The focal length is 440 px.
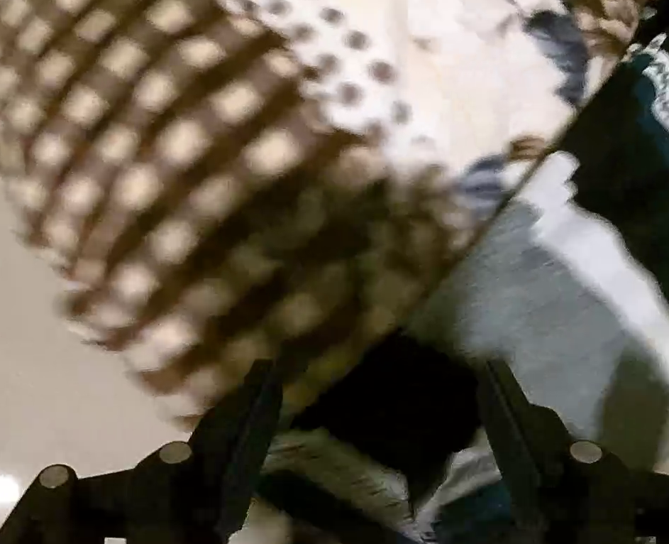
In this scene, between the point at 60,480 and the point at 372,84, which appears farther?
the point at 372,84

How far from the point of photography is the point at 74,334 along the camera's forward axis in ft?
0.55

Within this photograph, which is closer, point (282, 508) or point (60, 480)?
point (60, 480)

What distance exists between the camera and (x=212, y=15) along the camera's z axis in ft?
0.54

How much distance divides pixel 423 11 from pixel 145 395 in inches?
8.49

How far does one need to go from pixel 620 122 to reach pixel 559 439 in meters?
0.20

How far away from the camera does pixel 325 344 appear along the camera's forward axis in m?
0.18

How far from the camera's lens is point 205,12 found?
0.17 metres

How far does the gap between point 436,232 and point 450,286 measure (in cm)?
2.4

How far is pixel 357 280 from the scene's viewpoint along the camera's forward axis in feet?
0.60

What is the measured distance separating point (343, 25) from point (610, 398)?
0.790ft

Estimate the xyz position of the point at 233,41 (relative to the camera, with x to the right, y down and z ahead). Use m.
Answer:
(-0.046, -0.099, 0.168)

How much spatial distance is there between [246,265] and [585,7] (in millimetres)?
239

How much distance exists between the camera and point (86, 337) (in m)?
0.17

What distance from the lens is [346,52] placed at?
0.572ft

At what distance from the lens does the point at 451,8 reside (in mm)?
181

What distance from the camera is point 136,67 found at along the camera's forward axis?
0.537 ft

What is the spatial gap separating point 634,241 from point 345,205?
0.536 ft

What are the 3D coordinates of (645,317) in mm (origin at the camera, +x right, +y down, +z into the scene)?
(179, 29, 206)

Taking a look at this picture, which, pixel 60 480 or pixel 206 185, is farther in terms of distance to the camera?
pixel 206 185

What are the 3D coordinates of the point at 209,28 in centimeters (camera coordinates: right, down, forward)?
(-5.7, -10.5, 16.6)
